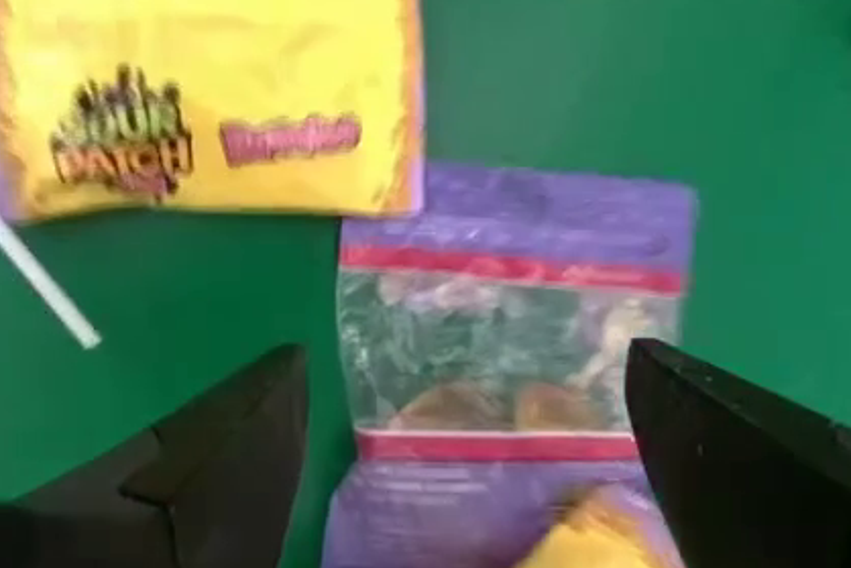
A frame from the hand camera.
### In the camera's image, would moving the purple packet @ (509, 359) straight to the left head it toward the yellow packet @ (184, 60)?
Yes.

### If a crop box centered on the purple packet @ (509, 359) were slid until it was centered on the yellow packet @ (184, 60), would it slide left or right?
Left.

